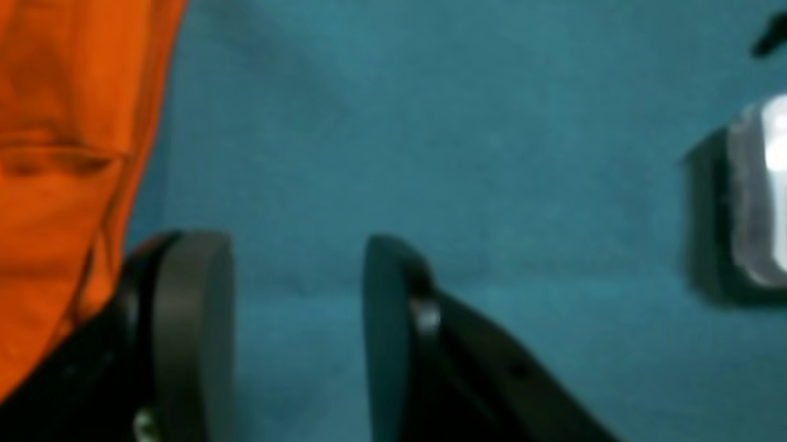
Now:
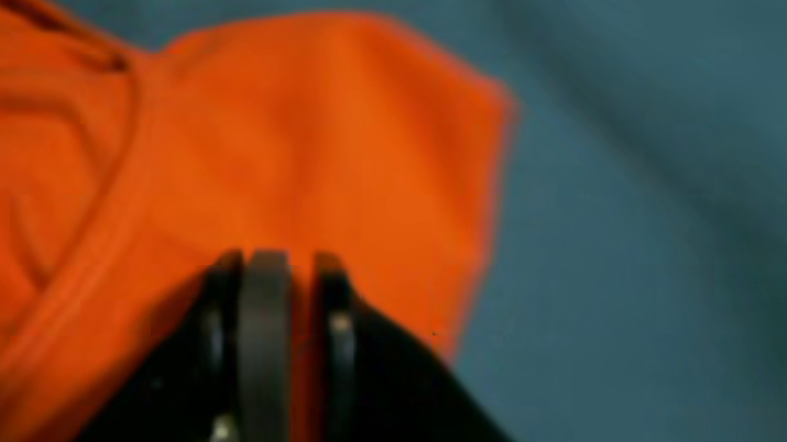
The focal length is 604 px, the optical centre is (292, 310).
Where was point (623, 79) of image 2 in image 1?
out of view
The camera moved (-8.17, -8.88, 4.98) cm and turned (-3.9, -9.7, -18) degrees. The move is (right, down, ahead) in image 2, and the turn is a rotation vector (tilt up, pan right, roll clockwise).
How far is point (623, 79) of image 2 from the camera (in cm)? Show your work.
Match in image 1: out of view, so can't triangulate
Depth ≈ 15.6 cm
